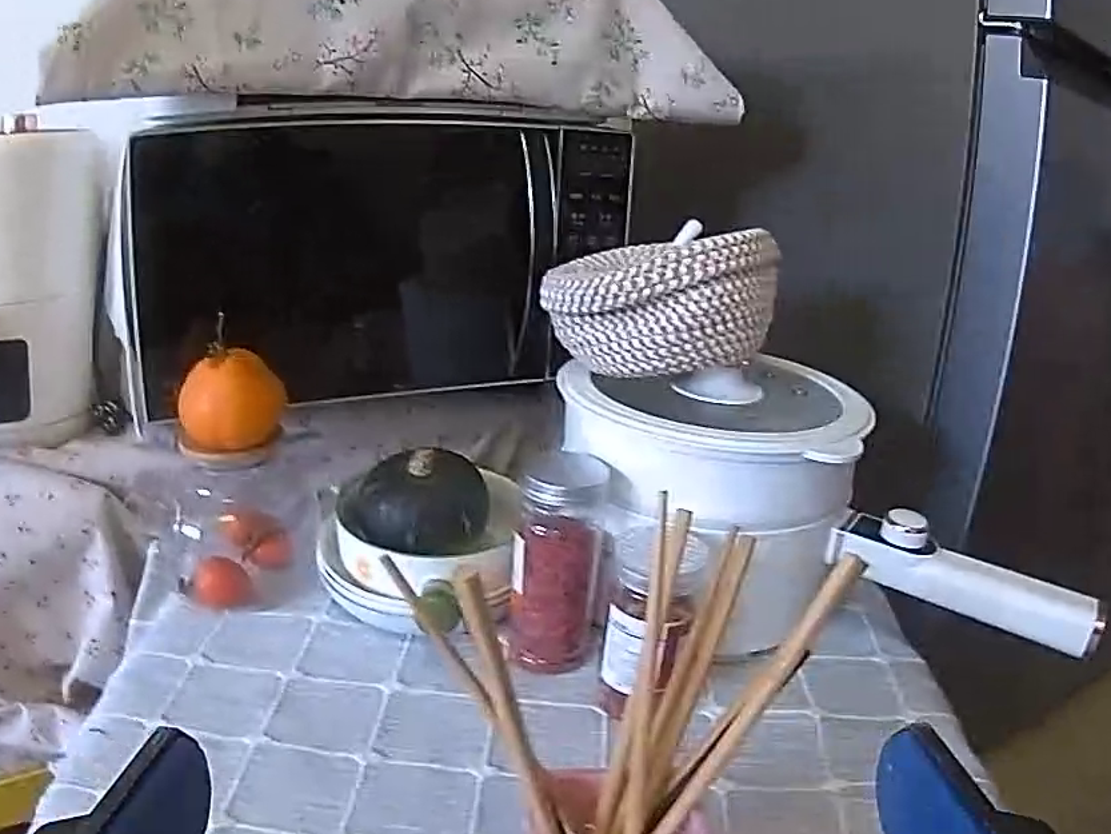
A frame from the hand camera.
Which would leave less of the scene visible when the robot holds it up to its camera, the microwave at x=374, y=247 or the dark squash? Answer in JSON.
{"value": "the microwave"}
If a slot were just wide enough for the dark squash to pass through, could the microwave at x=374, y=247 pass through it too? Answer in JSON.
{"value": "no"}
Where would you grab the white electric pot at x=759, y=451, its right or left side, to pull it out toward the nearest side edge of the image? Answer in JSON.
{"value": "right"}
